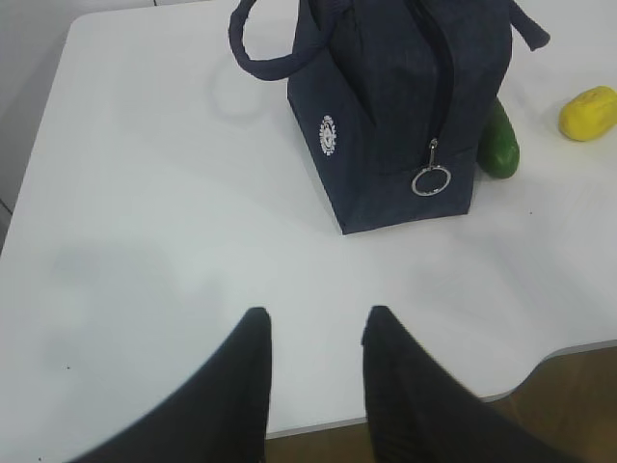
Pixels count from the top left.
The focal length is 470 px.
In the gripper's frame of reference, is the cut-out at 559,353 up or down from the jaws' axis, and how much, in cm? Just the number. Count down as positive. 16.4
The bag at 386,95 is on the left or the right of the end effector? right
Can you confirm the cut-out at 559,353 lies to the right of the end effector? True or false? True
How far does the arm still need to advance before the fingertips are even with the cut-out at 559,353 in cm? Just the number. 21.3
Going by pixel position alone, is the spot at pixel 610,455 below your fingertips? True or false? True
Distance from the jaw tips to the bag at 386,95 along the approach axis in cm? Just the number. 23.6
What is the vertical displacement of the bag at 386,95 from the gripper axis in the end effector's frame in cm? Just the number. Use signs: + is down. -3.2
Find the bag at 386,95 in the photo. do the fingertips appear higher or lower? Lower
